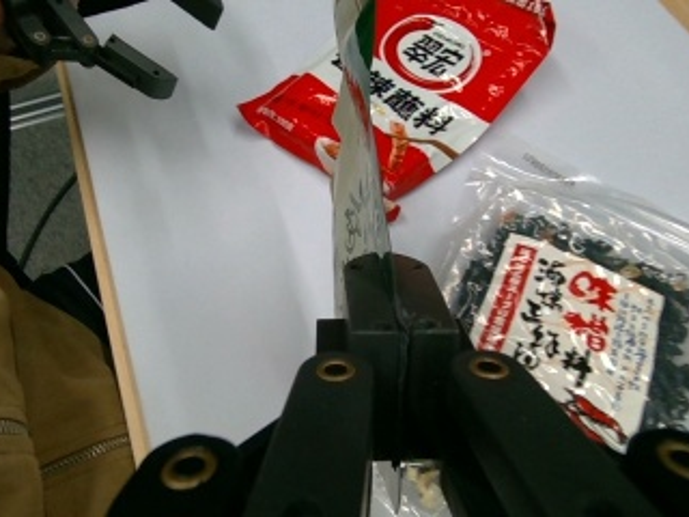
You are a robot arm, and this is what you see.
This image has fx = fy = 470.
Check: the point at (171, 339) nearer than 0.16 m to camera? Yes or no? No
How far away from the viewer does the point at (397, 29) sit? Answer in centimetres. Approximately 39.0 cm.
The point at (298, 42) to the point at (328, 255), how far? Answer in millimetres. Around 200 mm.
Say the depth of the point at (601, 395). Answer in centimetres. The depth is 25.7 cm.
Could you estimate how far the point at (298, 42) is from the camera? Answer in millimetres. That's 397 mm.
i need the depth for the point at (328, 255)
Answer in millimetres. Roughly 319 mm.
